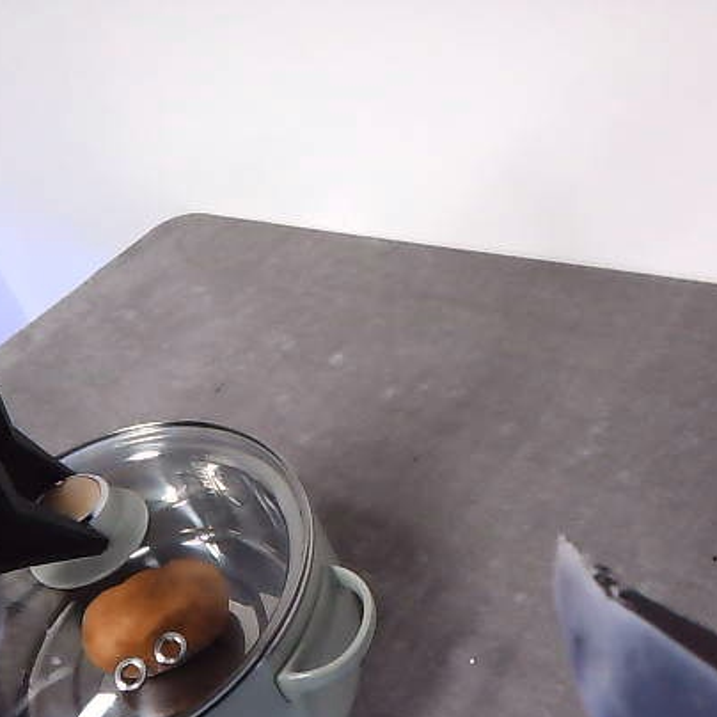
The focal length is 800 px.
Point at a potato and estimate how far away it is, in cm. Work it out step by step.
Pixel: (157, 613)
Opposite edges: (86, 653), (225, 584)
Apparent size = sqrt((225 - 86)^2 + (653 - 584)^2) = 155 px
True size ≈ 9.3 cm
Depth = focal length * true size / apparent size = 800 * 9.3 / 155 = 48.0 cm
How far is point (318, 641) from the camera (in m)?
0.42
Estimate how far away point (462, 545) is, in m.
0.58
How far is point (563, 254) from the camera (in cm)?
79.0
